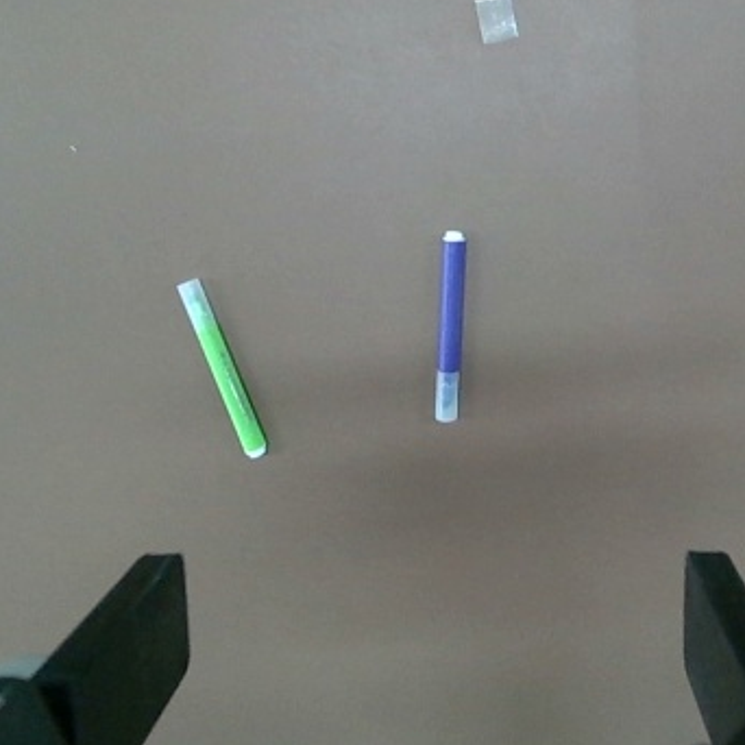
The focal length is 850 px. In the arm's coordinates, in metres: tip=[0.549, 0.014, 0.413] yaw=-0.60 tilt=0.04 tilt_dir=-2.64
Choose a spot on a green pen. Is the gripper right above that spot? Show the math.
Green pen: at (223, 369)
Going straight down, the gripper lands at: (488, 266)
Offset right in the picture ~ -0.181 m
Offset up in the picture ~ -0.066 m
Picture right, in the arm's axes = (cos(yaw), sin(yaw)) = (cos(-0.60), sin(-0.60)) = (0.825, -0.565)
Picture up, in the arm's axes = (-sin(yaw), cos(yaw)) = (0.565, 0.825)
Move = offset right * picture right + offset up * picture up = -0.181 * (0.825, -0.565) + (-0.066) * (0.565, 0.825) = (-0.187, 0.048) m
Goal = tip + move = (0.549, 0.014) + (-0.187, 0.048) = (0.362, 0.062) m
Distance to move = sqrt((-0.187)**2 + 0.048**2) = 0.193 m
Lined up (within 0.02 m)? 0.193 >= 0.02, so no
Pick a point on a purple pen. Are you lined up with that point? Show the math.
Purple pen: at (452, 327)
Going straight down, the gripper lands at: (488, 266)
Offset right in the picture ~ -0.026 m
Offset up in the picture ~ -0.041 m
Picture right, in the arm's axes = (cos(yaw), sin(yaw)) = (cos(-0.60), sin(-0.60)) = (0.825, -0.565)
Picture up, in the arm's axes = (-sin(yaw), cos(yaw)) = (0.565, 0.825)
Move = offset right * picture right + offset up * picture up = -0.026 * (0.825, -0.565) + (-0.041) * (0.565, 0.825) = (-0.045, -0.019) m
Goal = tip + move = (0.549, 0.014) + (-0.045, -0.019) = (0.504, -0.005) m
Distance to move = sqrt((-0.045)**2 + (-0.019)**2) = 0.049 m
Lined up (within 0.02 m)? 0.049 >= 0.02, so no
